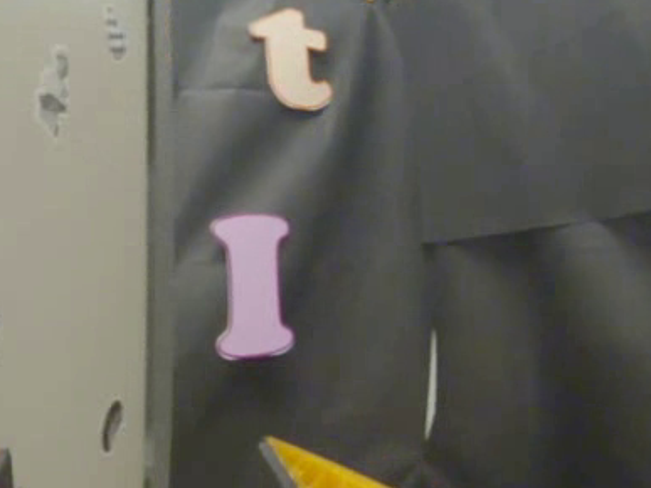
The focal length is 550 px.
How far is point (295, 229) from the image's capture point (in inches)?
45.37

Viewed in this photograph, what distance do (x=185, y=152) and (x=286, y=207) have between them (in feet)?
0.807

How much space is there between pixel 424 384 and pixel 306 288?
0.416m

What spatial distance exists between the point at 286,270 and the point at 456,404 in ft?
1.754

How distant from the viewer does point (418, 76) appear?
1.308 metres

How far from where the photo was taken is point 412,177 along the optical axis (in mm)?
1317

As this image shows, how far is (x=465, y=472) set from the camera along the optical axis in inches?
44.94

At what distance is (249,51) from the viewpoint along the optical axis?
3.774 feet

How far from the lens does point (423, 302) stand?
129.5cm

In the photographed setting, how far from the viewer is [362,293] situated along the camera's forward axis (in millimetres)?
1227

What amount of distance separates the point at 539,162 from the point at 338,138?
455 mm

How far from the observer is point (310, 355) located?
3.795 ft

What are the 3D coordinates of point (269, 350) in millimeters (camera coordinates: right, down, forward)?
(-104, 242, 1081)

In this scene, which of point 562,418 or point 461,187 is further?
point 461,187

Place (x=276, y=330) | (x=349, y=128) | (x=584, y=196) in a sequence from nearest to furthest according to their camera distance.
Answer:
(x=584, y=196) < (x=276, y=330) < (x=349, y=128)

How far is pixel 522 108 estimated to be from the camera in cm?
105.0

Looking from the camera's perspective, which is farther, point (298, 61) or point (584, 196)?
point (298, 61)

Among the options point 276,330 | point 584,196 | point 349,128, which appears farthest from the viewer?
point 349,128

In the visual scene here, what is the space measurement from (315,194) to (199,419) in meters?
0.583

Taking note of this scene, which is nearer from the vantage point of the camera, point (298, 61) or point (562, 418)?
point (562, 418)

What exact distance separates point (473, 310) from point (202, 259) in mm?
602

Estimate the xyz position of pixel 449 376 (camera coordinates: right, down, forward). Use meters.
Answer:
(0.306, 0.335, 1.234)

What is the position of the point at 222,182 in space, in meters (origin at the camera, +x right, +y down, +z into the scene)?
(-0.201, -0.141, 1.083)
